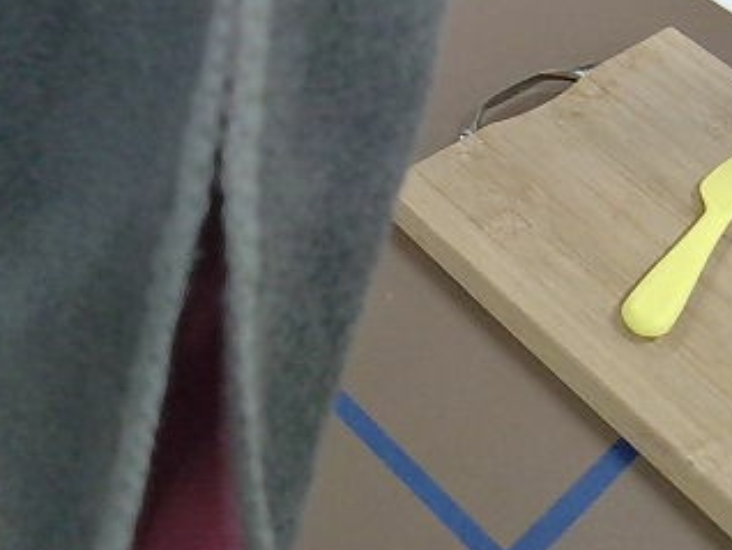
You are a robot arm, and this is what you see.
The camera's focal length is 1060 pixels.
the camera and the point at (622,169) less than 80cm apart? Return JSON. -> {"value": true}
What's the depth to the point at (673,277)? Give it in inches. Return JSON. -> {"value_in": 19.0}
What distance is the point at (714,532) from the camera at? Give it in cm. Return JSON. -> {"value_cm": 42.8}
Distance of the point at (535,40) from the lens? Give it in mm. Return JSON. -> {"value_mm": 617}
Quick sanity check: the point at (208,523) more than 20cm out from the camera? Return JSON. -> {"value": false}
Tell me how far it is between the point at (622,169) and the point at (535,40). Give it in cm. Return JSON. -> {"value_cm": 12.4}
